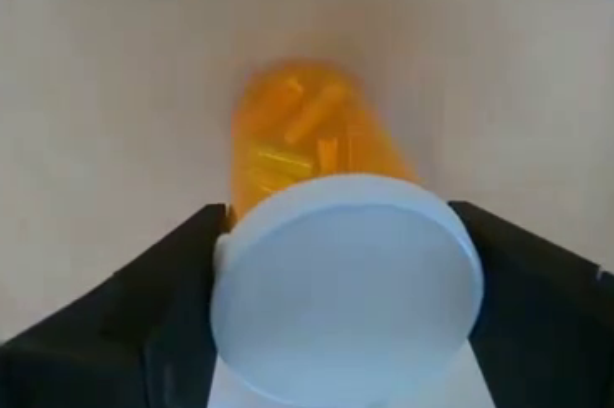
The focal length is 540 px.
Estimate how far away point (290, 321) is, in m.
0.081
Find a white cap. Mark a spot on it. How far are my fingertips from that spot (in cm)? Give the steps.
Where the fingertips would meet: pixel (335, 232), depth ~ 10.9 cm
White cap: pixel (345, 305), depth ~ 8.1 cm
Ahead = object depth - fingertip depth = 8.1 - 10.9 = -2.8 cm
Right of the fingertips ~ -0.1 cm
Down from the fingertips ~ 0.6 cm
Total distance = sqrt(ahead**2 + right**2 + down**2) = sqrt((-2.8)**2 + (-0.1)**2 + 0.6**2) = 2.9 cm
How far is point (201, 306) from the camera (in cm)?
8.3
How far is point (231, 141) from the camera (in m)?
0.150
